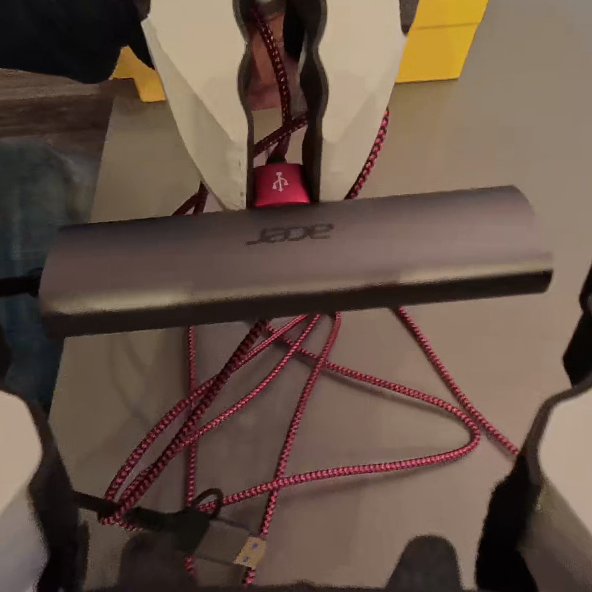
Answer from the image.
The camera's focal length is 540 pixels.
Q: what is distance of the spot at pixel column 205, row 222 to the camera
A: I'd estimate 0.123 m.
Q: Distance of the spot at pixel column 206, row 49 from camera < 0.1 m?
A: no
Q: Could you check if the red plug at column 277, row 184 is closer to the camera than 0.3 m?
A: yes
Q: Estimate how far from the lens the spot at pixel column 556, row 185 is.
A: Approximately 0.369 m.
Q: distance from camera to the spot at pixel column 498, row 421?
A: The spot at pixel column 498, row 421 sits about 0.272 m away.
